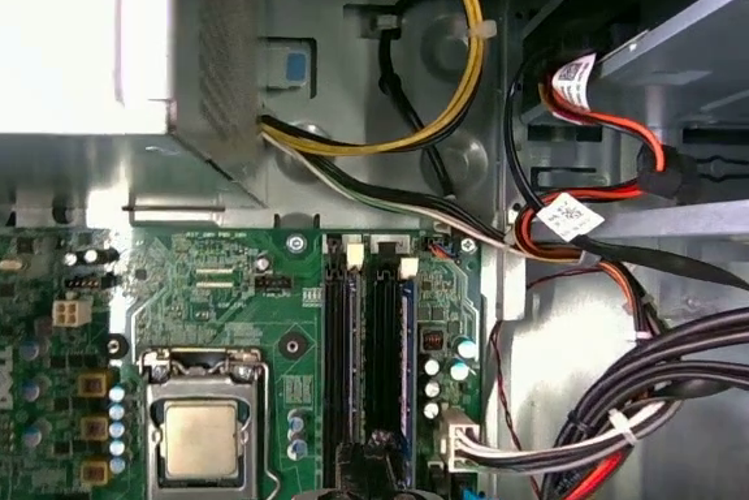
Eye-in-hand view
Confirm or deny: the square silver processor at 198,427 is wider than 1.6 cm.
Yes

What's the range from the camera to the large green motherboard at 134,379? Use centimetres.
21.5 cm

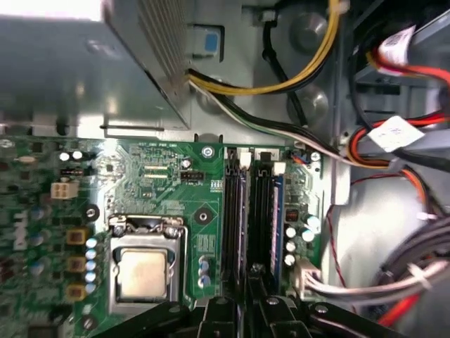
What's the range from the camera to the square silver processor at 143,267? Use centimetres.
18.2 cm

